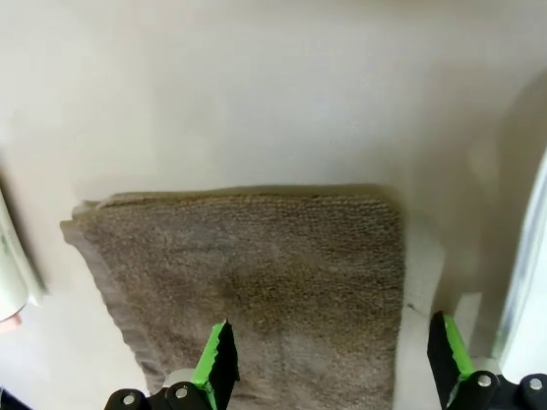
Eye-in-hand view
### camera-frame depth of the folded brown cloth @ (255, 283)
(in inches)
Approx. 5.9 in.

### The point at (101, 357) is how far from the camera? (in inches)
Approx. 9.5 in.

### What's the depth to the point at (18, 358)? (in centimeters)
Approx. 35.0 cm.

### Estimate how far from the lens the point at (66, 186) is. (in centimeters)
Approx. 17.5 cm.

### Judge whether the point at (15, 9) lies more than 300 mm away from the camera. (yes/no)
No.

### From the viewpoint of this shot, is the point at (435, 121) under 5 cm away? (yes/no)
No.

